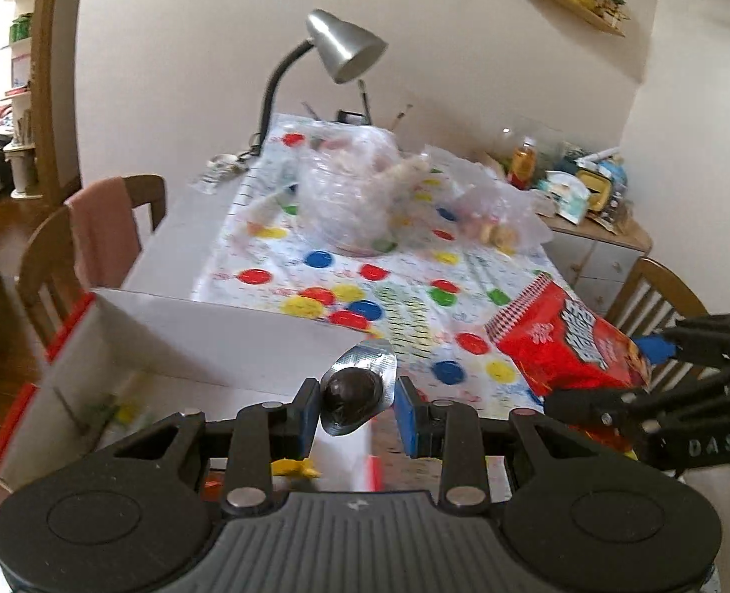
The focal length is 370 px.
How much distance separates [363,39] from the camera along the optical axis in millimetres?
613

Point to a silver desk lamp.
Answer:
(346, 47)

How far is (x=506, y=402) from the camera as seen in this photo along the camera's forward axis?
0.432 metres

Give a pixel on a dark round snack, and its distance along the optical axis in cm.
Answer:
(354, 393), 14.3 cm

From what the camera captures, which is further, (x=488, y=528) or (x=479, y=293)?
(x=479, y=293)

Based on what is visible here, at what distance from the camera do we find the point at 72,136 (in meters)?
1.921

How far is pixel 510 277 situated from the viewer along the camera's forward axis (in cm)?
67.8

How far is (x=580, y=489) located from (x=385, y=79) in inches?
42.01

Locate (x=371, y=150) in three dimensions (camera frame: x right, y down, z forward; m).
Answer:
(0.011, -0.235, 0.573)

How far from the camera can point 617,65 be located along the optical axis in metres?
0.914

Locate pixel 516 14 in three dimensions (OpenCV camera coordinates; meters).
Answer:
(0.459, -0.839, 0.811)

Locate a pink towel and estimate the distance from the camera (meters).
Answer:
(101, 225), 0.613 meters

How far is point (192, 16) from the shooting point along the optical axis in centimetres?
70.0

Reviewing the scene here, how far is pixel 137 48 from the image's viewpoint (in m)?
0.713

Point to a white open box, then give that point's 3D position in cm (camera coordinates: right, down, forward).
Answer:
(221, 337), at (-13.5, 3.9, 33.3)

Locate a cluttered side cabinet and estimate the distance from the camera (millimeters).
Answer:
(600,266), 1019 millimeters

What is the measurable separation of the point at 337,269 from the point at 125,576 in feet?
1.820

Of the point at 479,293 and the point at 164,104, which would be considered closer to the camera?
the point at 479,293

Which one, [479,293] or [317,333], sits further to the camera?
[479,293]

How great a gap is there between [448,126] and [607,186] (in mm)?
579

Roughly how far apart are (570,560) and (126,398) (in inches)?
15.64

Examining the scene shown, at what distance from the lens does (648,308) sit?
0.999m
